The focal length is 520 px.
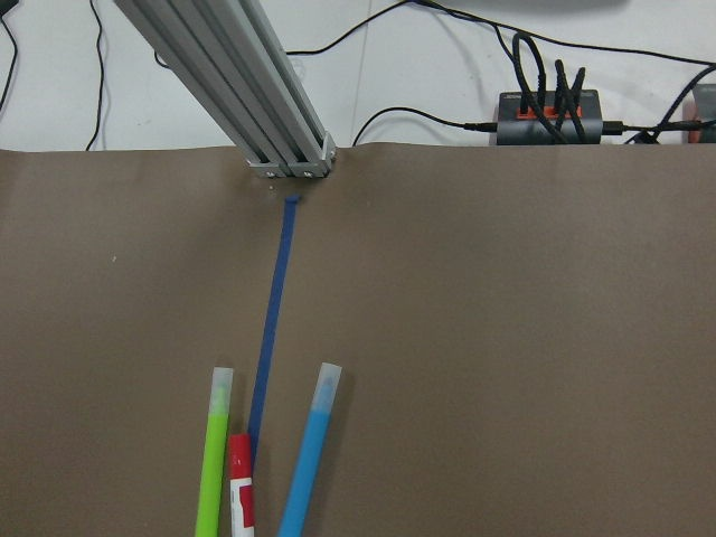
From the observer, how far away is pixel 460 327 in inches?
14.91

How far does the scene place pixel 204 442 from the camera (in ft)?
1.30

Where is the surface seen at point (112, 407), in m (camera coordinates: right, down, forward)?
(-0.202, 0.116, 0.423)

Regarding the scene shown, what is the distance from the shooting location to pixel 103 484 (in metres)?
0.41

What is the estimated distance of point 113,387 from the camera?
429 mm

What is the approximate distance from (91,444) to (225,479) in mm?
124

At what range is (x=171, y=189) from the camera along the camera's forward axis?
0.47 m

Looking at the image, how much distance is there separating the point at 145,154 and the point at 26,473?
11.57 inches

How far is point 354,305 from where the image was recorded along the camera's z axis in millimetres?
402

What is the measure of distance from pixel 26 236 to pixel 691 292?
1.861 feet

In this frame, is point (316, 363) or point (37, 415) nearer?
point (316, 363)

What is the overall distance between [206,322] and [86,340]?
0.11 m

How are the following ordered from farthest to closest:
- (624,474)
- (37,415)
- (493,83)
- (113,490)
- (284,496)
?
(493,83) > (37,415) > (113,490) > (284,496) > (624,474)

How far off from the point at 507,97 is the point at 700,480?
1.188 feet

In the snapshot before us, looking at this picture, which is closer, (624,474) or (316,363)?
(624,474)

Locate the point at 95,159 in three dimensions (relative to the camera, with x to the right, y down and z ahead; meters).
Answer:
(-0.256, -0.105, 0.502)

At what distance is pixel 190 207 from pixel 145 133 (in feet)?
0.78

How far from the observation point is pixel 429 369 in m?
0.38

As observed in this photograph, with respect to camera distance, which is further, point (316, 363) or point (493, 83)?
point (493, 83)

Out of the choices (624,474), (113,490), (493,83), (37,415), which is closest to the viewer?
(624,474)

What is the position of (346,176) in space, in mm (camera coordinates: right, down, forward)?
(-10, -76, 433)

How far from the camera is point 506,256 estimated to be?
15.19 inches

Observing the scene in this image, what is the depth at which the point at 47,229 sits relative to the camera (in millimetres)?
491
